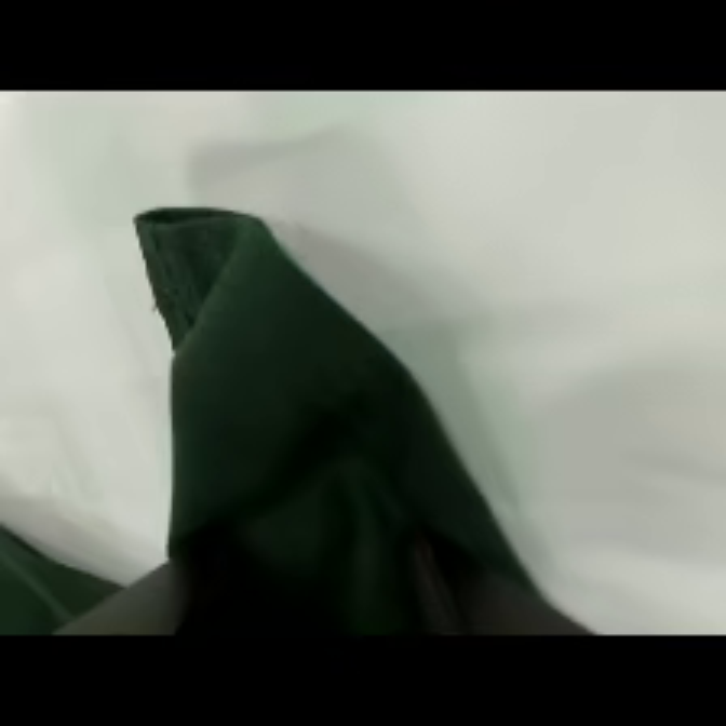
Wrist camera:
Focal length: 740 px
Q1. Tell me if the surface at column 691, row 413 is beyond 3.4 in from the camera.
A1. Yes

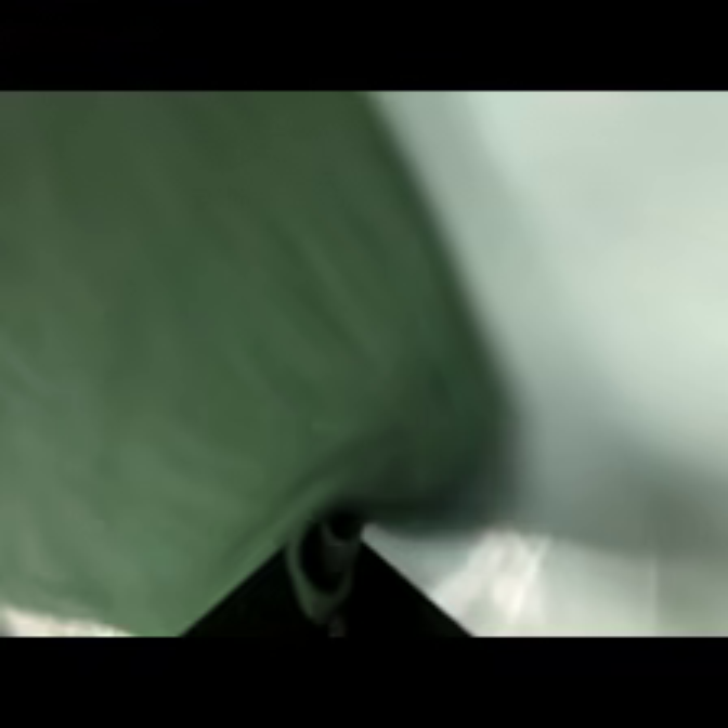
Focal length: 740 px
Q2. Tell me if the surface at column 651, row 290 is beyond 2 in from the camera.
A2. Yes

